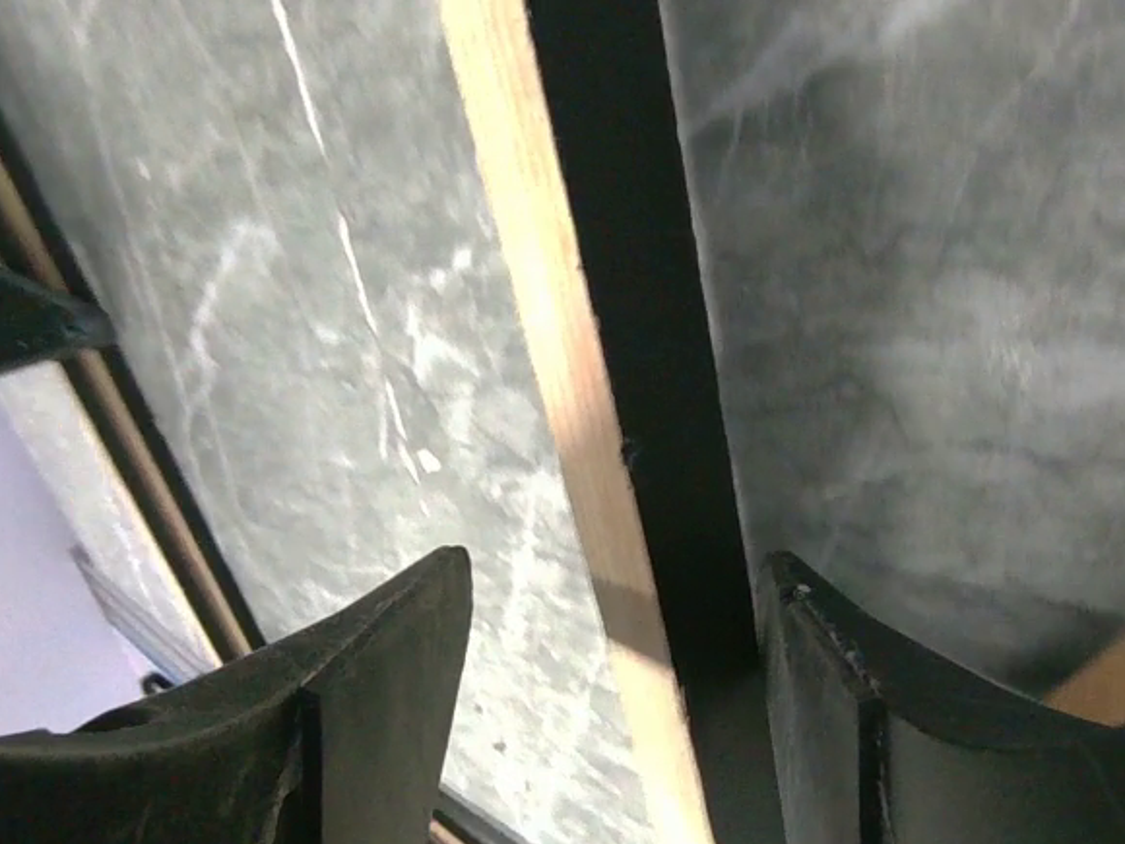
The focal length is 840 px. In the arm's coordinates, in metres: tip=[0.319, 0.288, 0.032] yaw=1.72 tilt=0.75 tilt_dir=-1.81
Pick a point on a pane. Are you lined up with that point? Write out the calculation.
Pane: at (247, 144)
Spot straight below the gripper: (615, 567)
Offset right in the picture ≈ -0.132 m
Offset up in the picture ≈ 0.049 m
Picture right, in the arm's axes = (cos(yaw), sin(yaw)) = (cos(1.72), sin(1.72)) = (-0.149, 0.989)
Picture up, in the arm's axes = (-sin(yaw), cos(yaw)) = (-0.989, -0.149)
Move = offset right · picture right + offset up · picture up = -0.132 · (-0.149, 0.989) + 0.049 · (-0.989, -0.149) = (-0.029, -0.138) m
New position = tip + move = (0.319, 0.288) + (-0.029, -0.138) = (0.290, 0.150) m
Distance to move = √((-0.029)² + (-0.138)²) = 0.141 m
Lined up (within 0.02 m)? 0.141 ≥ 0.02, so no
